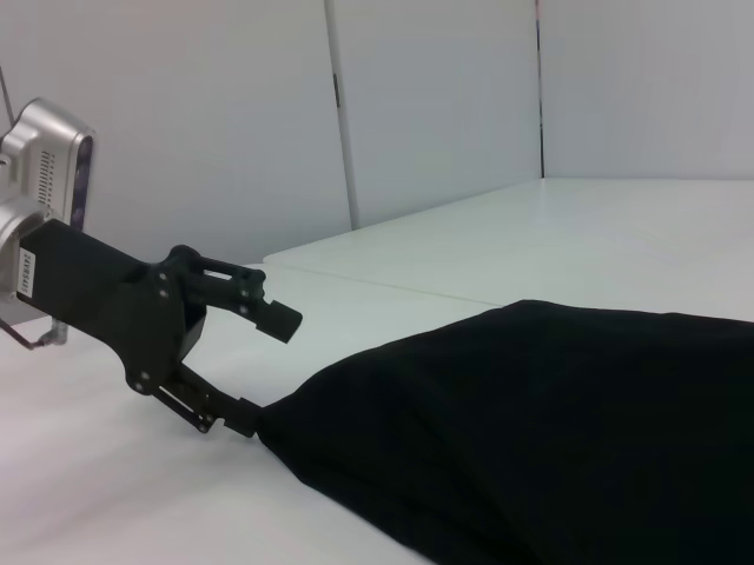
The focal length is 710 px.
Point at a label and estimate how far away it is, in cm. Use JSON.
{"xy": [27, 259], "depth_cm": 38.8}
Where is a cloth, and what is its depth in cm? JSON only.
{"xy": [527, 432], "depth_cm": 37.9}
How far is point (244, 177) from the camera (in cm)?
93.2
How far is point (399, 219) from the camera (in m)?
1.052
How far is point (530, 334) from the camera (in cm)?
50.0
